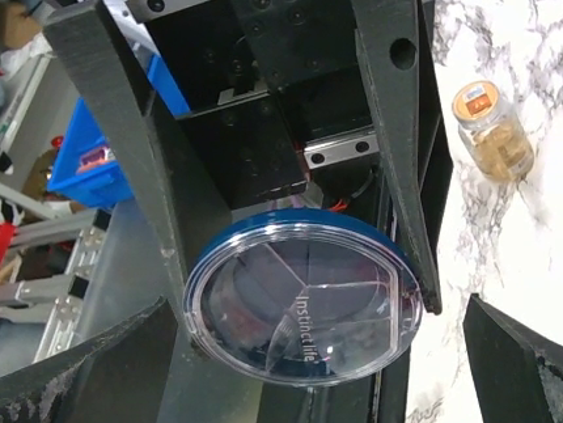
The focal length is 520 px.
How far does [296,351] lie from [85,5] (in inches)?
5.06

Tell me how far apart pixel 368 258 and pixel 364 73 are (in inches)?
2.31

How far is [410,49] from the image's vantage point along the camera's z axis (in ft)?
0.521

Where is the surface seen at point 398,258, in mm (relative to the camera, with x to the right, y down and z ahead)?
(34, 14, 146)

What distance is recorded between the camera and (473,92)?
411 millimetres

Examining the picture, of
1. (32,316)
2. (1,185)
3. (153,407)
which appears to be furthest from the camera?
(1,185)

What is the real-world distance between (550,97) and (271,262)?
16.90 inches

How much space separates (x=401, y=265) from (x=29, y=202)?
2045 millimetres

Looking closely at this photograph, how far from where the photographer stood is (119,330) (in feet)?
0.409

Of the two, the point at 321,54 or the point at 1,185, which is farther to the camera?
the point at 1,185

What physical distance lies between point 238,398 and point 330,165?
14.82 inches

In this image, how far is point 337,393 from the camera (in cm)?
46.6

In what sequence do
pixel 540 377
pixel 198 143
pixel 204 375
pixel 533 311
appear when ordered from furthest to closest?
pixel 204 375 > pixel 533 311 > pixel 198 143 > pixel 540 377

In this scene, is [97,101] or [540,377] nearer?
[540,377]

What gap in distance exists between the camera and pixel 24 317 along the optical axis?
2.993 ft

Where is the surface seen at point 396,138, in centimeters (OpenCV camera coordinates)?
(3.5, -2.2, 15.7)

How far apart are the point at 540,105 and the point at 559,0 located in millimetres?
132

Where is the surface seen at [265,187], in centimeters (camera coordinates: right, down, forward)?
(-0.7, -1.0, 22.6)

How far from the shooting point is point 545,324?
38.0 centimetres

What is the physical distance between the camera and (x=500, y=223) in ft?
1.456

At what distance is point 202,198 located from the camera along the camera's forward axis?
0.676 ft

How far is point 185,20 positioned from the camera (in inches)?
7.65

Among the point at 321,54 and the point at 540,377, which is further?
the point at 321,54
